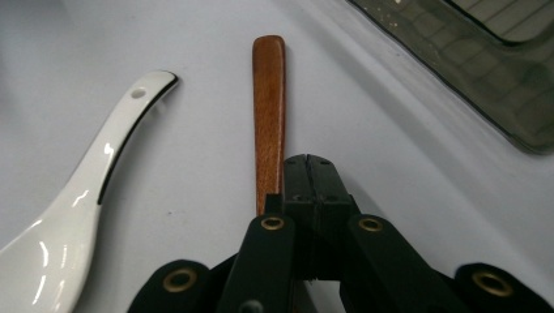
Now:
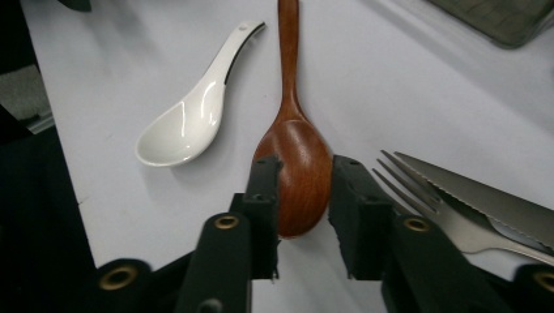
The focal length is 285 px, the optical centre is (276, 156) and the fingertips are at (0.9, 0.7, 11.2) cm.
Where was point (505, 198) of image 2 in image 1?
out of view
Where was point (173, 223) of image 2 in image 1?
out of view
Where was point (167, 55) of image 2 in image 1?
[31, 122]
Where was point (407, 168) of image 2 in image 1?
out of view
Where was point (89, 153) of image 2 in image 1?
out of view
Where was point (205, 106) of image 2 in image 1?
[65, 238]
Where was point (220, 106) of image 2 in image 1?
[88, 241]
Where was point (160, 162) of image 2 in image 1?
out of view
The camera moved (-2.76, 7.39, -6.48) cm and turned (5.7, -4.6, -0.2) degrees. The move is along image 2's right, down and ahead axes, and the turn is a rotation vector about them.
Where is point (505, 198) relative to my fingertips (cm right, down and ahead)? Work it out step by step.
In image 1: out of view, so can't triangulate
Depth by eye ≈ 12.6 cm
Right of the camera = (x - centre x) * depth / focal length = (505 - 276) * 12.6 / 285 = 10.1 cm
Down from the camera = (y - centre y) * depth / focal length = (198 - 156) * 12.6 / 285 = 1.9 cm
Offset = (right, down, depth) - fingertips = (10.1, 1.9, 12.6) - (0.9, 0.7, 11.2) = (9.2, 1.2, 1.4) cm
Between the fingers? no
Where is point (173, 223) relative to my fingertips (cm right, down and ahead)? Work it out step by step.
In image 1: out of view, so can't triangulate
Depth by eye ≈ 15.4 cm
Right of the camera = (x - centre x) * depth / focal length = (173 - 276) * 15.4 / 285 = -5.6 cm
Down from the camera = (y - centre y) * depth / focal length = (223 - 156) * 15.4 / 285 = 3.6 cm
Offset = (right, down, depth) - fingertips = (-5.6, 3.6, 15.4) - (0.9, 0.7, 11.2) = (-6.5, 2.9, 4.2) cm
Between the fingers? no
